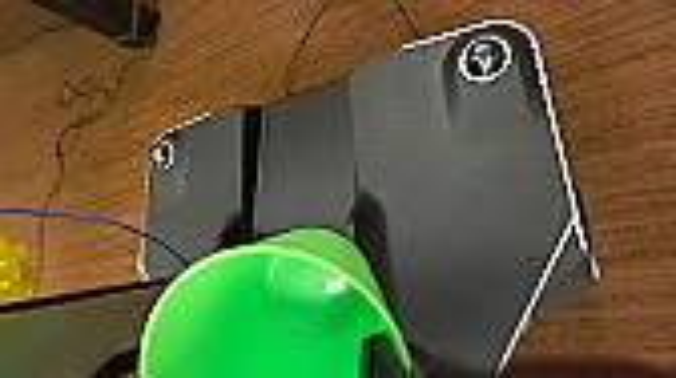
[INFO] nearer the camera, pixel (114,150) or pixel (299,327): pixel (299,327)
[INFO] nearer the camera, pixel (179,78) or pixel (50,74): pixel (179,78)
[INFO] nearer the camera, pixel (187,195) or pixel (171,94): pixel (187,195)
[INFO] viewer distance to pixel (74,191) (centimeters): 105.5
